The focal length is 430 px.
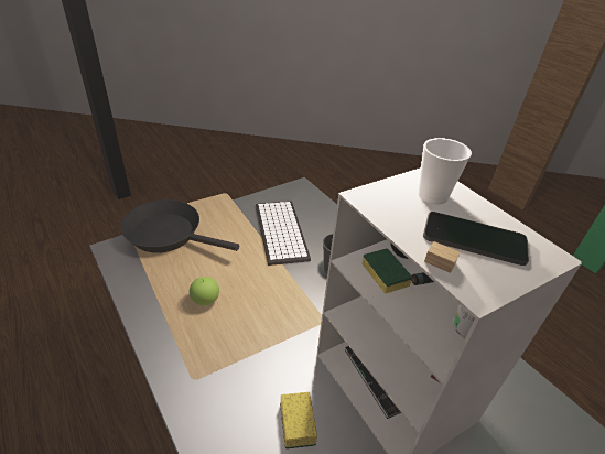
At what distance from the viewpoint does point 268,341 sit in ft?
3.470

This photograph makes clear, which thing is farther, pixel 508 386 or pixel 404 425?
pixel 508 386

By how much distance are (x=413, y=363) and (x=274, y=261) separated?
538mm

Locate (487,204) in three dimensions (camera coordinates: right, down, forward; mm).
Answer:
(317, -39, 742)

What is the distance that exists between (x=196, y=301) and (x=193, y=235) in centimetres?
25.7

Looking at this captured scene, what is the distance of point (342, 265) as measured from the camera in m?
0.828

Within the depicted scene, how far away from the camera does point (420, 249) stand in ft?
2.095

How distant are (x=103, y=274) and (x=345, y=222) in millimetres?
776

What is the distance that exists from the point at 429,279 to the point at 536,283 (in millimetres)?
214

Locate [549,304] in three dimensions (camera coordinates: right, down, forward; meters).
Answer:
(0.384, 0.121, 0.676)

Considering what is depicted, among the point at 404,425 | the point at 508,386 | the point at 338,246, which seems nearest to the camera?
the point at 338,246

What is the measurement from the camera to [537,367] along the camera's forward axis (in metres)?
2.024

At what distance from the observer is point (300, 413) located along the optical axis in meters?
0.876

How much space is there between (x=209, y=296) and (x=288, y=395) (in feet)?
1.086

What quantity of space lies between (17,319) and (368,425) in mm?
1908

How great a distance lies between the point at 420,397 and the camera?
79.2 centimetres

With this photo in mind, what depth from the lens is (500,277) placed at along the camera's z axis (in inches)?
23.74

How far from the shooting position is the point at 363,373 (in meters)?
0.987

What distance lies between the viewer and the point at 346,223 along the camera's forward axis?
0.793 m

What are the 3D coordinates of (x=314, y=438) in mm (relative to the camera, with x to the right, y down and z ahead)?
(23, 419, 844)

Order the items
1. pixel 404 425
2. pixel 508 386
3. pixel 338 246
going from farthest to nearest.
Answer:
1. pixel 508 386
2. pixel 404 425
3. pixel 338 246
